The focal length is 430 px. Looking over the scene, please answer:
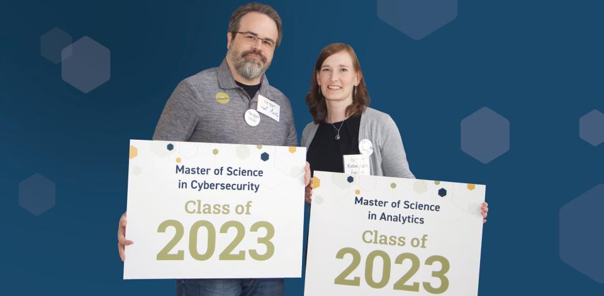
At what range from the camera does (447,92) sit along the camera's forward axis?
3.28 metres

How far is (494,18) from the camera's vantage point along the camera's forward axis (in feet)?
10.6

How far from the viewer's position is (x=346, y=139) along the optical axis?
89.5 inches

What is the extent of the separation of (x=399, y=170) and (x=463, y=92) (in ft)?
4.51

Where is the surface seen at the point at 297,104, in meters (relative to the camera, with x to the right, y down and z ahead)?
(-0.03, -0.33, 3.35)

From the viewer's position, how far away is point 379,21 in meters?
3.31

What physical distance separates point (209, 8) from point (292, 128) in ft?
4.93

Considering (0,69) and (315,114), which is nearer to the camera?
(315,114)

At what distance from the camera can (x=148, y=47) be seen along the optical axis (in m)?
3.25

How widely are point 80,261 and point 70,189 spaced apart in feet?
1.75

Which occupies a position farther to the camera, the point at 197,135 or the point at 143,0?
the point at 143,0

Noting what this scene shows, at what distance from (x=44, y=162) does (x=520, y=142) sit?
11.5ft

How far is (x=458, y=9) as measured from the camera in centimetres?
325

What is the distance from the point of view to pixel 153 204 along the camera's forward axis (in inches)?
71.6

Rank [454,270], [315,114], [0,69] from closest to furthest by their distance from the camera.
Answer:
[454,270]
[315,114]
[0,69]

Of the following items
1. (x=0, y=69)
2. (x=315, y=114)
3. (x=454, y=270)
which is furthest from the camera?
(x=0, y=69)

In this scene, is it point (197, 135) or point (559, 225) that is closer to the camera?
point (197, 135)

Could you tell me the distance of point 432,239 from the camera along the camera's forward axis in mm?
1883

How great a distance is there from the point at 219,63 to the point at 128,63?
67 cm

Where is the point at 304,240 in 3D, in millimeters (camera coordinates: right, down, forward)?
(17, 550, 2574)

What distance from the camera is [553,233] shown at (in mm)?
3256

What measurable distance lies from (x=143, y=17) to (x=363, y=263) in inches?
97.2

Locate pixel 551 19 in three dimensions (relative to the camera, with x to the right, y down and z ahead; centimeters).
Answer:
(185, -95, 321)
